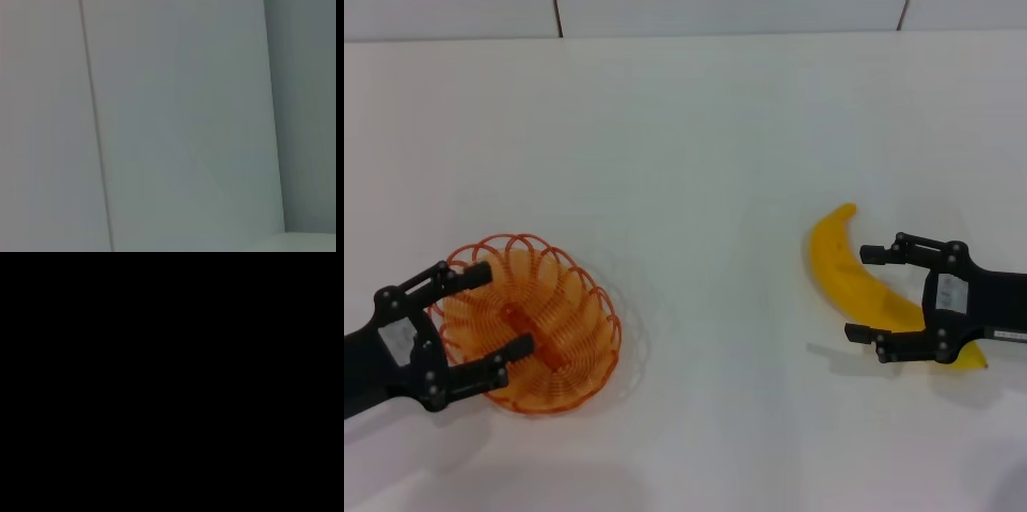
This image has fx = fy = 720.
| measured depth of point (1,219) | 0.634 m |
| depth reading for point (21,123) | 0.653 m |
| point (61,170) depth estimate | 0.690 m |
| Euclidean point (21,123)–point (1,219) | 0.086 m |
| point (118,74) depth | 0.755 m |
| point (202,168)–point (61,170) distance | 0.236 m |
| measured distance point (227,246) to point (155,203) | 0.167 m |
